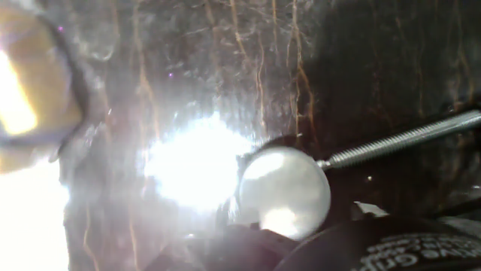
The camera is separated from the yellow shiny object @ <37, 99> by 26.0 centimeters.
